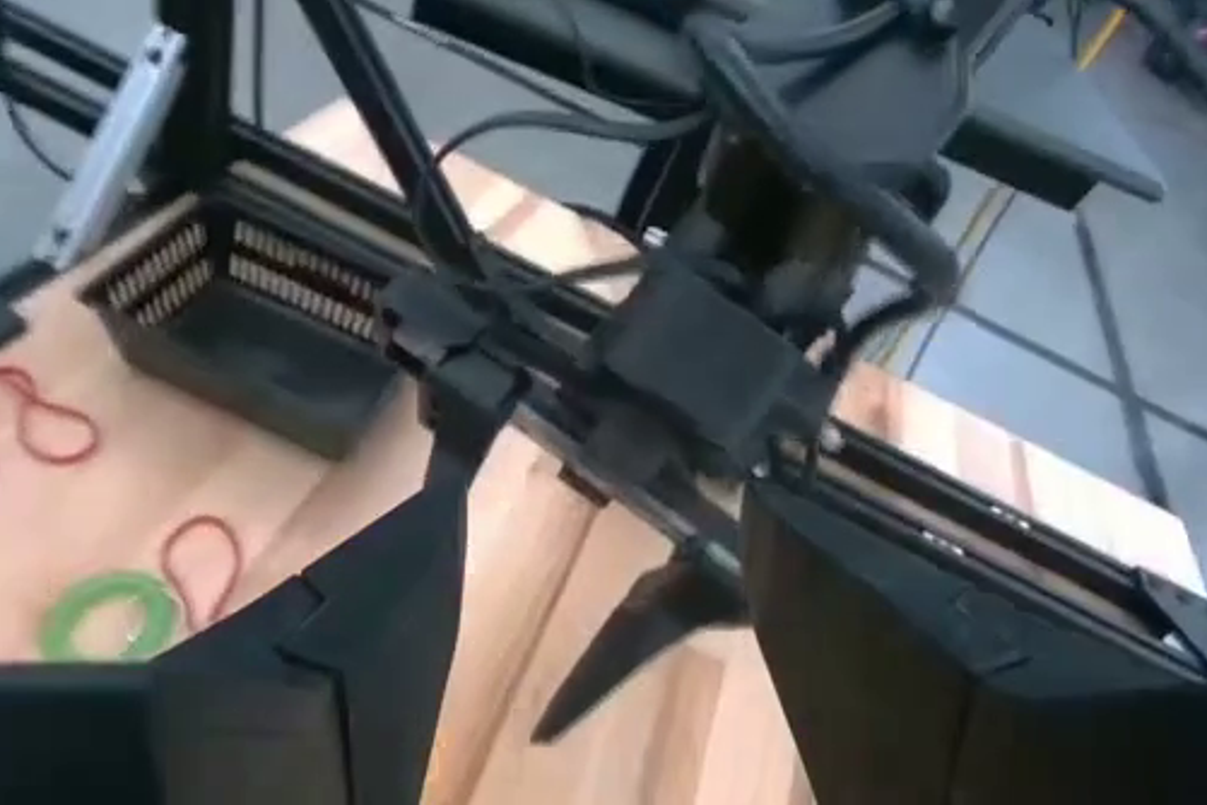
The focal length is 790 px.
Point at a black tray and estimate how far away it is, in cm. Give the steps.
Location: (232, 307)
Edge pixels: (135, 253), (396, 376)
Size in the image = √((396 - 135)² + (376 - 253)²) = 289 px
True size ≈ 15.4 cm
Depth = focal length × true size / size in the image = 790 × 15.4 / 289 = 42.1 cm
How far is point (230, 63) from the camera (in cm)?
47.0
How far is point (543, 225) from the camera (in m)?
0.609
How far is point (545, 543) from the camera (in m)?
0.420
